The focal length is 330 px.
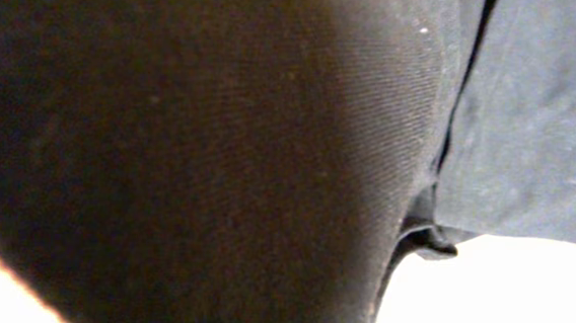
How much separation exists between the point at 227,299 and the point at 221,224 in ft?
0.04

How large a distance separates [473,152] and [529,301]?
21.3 centimetres

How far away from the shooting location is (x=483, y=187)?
0.21m

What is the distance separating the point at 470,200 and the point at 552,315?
0.22 m

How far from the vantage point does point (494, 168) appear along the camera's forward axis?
20.1 centimetres

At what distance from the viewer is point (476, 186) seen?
0.21 m

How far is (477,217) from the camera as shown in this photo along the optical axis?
213mm

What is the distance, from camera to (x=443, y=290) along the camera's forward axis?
0.952ft

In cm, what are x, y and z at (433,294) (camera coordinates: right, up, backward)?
(12.6, -11.6, -29.0)

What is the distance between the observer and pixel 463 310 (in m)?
0.30

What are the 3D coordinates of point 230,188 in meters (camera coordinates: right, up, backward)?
(-0.011, -0.005, -0.061)

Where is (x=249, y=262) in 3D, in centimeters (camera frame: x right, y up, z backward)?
(-0.7, -1.9, -6.1)

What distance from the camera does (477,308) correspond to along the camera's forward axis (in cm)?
30.6

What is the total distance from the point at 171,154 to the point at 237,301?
2.8 cm

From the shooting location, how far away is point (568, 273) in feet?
1.02

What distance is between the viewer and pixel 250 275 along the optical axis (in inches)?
2.40

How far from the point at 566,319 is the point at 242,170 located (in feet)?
1.38
